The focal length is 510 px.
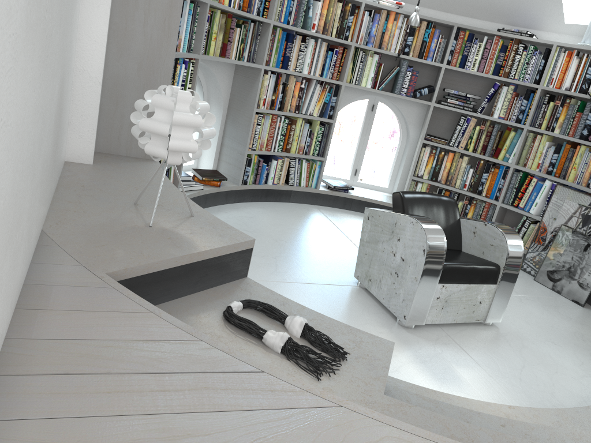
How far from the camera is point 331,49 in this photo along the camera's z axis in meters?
4.97

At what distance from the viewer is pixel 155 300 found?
175 cm

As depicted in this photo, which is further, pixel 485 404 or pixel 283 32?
pixel 283 32

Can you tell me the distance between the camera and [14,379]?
1.04 metres

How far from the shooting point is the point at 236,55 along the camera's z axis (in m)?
4.26

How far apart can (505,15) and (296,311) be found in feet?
14.1

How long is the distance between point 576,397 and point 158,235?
245 cm

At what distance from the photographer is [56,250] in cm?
161

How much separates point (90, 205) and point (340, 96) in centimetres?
343

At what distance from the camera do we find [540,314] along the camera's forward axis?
12.7 feet

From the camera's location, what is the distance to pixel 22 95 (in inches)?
39.6

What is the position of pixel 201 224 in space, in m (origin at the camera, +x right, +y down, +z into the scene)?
(-0.39, 0.07, 2.12)

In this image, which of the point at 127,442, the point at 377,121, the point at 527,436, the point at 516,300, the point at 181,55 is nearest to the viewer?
the point at 127,442

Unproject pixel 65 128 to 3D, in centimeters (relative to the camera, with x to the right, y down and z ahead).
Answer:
(-103, -35, 229)

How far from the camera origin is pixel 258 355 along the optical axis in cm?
162

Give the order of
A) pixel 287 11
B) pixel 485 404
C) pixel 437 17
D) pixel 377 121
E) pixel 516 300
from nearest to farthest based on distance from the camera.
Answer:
1. pixel 485 404
2. pixel 516 300
3. pixel 287 11
4. pixel 437 17
5. pixel 377 121

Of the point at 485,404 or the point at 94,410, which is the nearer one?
the point at 94,410

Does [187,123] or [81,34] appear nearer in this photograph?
[187,123]

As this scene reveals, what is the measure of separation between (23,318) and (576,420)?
2300mm

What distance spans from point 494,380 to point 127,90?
2.55m

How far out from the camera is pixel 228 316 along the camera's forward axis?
1.76 meters

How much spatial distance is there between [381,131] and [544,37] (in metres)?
27.5

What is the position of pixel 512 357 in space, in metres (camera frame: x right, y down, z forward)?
(1.32, 0.92, 3.11)
